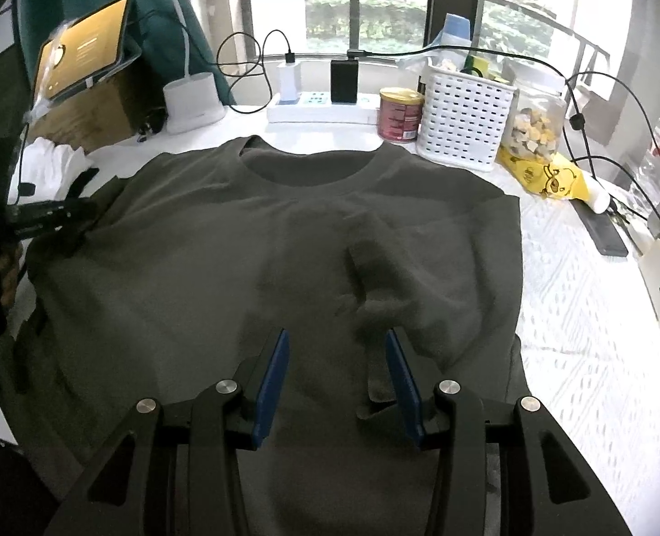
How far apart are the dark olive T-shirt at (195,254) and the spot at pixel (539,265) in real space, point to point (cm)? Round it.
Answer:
Just about 30cm.
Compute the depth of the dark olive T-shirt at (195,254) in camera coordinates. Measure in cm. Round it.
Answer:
I'd estimate 22cm.
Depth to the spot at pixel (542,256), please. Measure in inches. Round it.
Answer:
8in or so.
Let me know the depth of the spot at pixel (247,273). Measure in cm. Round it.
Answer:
Its depth is about 21cm.
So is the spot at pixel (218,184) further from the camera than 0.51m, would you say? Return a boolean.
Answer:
False
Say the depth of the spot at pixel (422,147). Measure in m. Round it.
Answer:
Somewhere near 0.30m.
